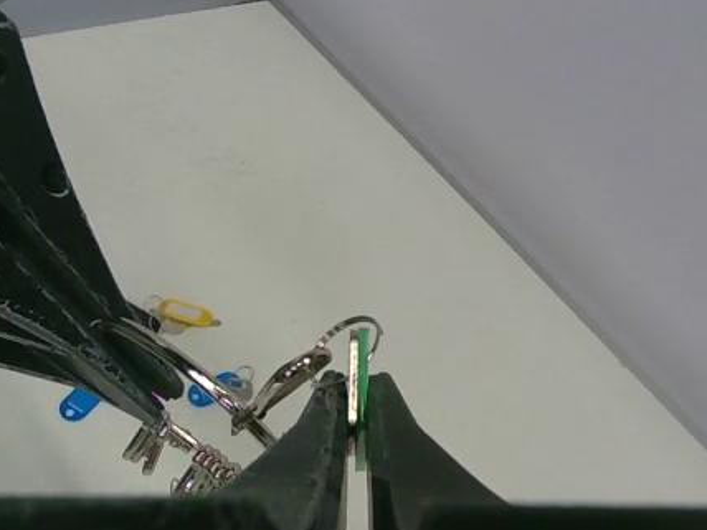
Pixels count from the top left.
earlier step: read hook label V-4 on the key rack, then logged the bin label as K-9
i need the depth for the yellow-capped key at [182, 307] About 23.2 inches
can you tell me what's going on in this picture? a dark gripper is pinching a thin green item on a metal ring and clip, next to a black object and some colored key tags on a pale surface.
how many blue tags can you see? two blue tags
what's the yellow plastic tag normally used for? it's normally used to label a key so you can tell which one it is.
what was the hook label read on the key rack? the hook label was V-4.
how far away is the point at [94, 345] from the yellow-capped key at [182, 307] About 16.3 inches
